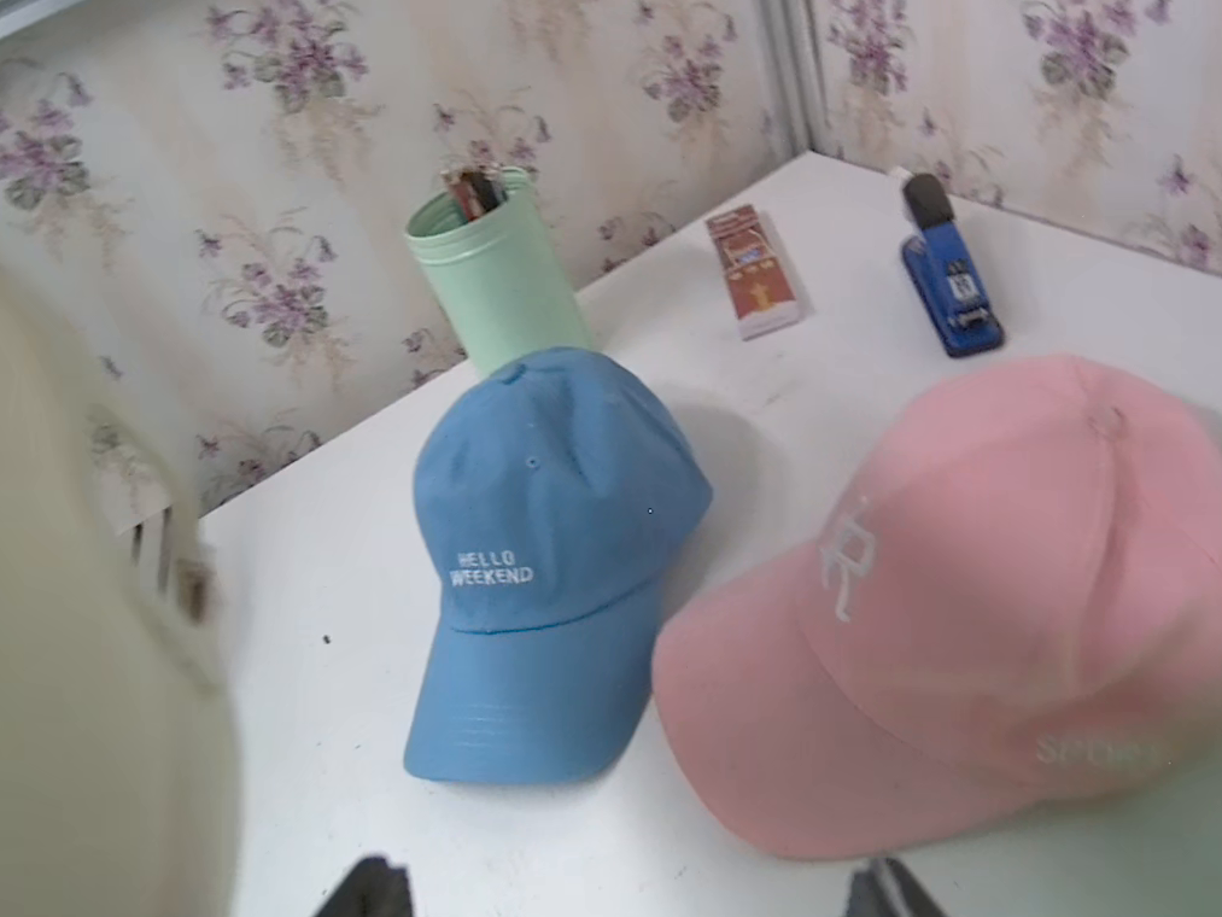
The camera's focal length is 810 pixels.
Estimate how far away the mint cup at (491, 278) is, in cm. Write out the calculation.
True size ≈ 9.9 cm
Opposite edges: (437, 299), (556, 254)
Size in pixels = √((556 − 437)² + (299 − 254)²) = 127 px
Depth = focal length × true size / size in pixels = 810 × 9.9 / 127 = 63.1 cm
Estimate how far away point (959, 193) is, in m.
0.736
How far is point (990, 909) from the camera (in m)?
0.312
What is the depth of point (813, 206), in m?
0.767
